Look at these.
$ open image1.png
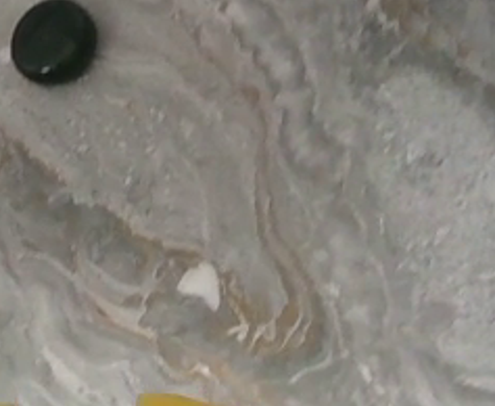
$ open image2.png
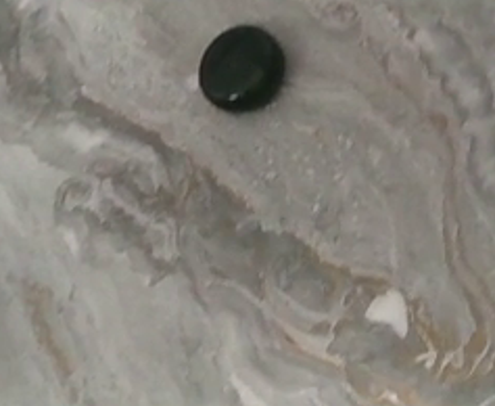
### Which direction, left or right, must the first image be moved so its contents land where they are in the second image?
Right

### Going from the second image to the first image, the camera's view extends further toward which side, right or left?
Right

